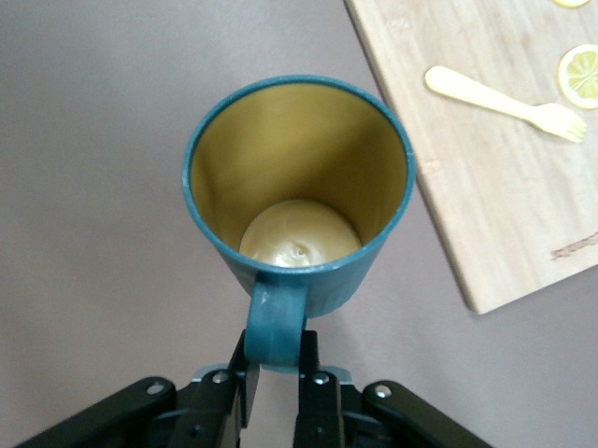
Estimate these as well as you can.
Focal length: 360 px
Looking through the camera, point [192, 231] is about 327 millimetres away.
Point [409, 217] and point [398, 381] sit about 152 millimetres from each other.
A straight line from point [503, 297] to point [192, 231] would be 289 millimetres long.
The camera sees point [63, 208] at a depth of 321 millimetres.
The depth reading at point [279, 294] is 114 millimetres.
